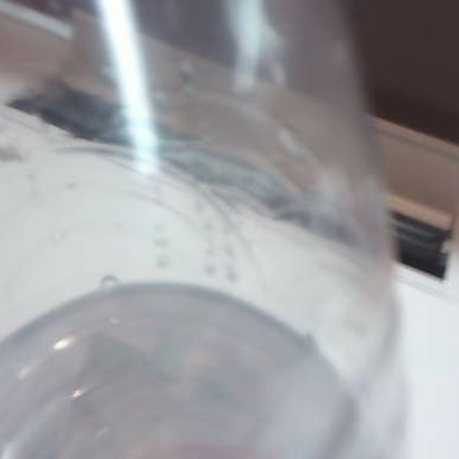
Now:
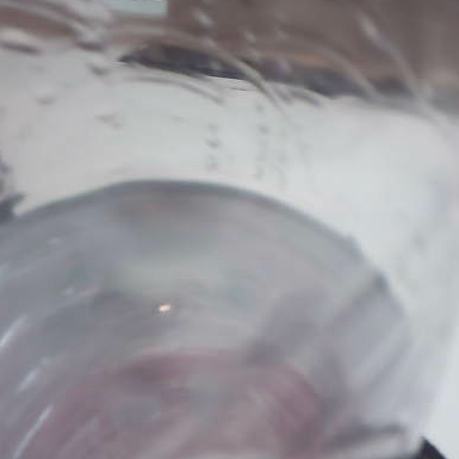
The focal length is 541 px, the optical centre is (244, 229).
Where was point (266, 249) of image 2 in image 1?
[146, 357]
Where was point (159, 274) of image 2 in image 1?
[24, 384]
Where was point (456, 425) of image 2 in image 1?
out of view
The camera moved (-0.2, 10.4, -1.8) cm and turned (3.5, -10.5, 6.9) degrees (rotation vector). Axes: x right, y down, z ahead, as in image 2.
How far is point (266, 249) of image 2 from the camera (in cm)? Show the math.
Match in image 1: (146, 357)
Lens distortion: small
Corrected for the turn = (146, 357) rotated by (-3.5, 10.5, -6.9) degrees = (263, 395)
Disparity in y = 395 - 249 = 146 px
Pixels from centre = 395 - 229 = 166 px
Depth = (focal length × move down - pixels from centre × move ahead) / disparity = (541 × 10.4 - 166 × (-1.8)) / 146 = (5626.4 - (-298.8)) / 146 = 5925.2 / 146 = 40.6 cm
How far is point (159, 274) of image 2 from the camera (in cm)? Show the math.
Match in image 1: (24, 384)
Lens distortion: small
Corrected for the turn = (24, 384) rotated by (-3.5, 10.5, -6.9) degrees = (150, 430)
Disparity in y = 430 - 274 = 156 px
Pixels from centre = 430 - 229 = 201 px
Depth = (focal length × move down - pixels from centre × move ahead) / disparity = (541 × 10.4 - 201 × (-1.8)) / 156 = (5626.4 - (-361.8)) / 156 = 5988.2 / 156 = 38.4 cm
